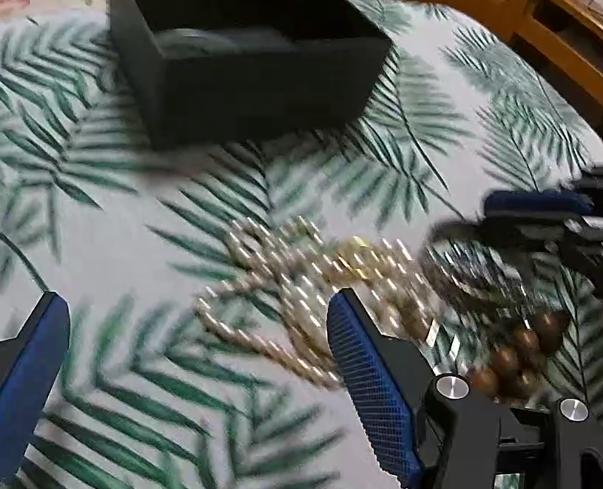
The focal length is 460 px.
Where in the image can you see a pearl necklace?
(275, 292)

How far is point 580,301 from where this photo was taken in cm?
23.2

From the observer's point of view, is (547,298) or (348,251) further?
(547,298)

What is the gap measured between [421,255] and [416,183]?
48mm

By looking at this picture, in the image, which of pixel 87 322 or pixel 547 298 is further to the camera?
pixel 547 298

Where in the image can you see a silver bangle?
(467,263)

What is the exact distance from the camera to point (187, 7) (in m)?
0.262

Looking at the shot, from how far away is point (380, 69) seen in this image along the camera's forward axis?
23.0cm

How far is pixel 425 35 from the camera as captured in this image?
14.75 inches

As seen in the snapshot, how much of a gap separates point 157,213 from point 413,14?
341 mm

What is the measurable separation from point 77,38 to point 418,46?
272 mm

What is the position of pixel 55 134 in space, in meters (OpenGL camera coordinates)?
(-0.120, 0.053, -0.195)

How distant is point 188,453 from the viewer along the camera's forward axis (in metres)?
0.137

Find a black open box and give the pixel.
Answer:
[246, 49]

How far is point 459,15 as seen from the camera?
44.0 cm

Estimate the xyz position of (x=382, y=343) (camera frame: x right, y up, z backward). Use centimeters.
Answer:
(1.9, -2.2, -10.1)

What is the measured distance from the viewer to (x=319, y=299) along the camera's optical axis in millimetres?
177

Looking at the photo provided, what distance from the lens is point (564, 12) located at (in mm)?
1096

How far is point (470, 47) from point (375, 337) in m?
0.387

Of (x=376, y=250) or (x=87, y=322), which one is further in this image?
(x=376, y=250)
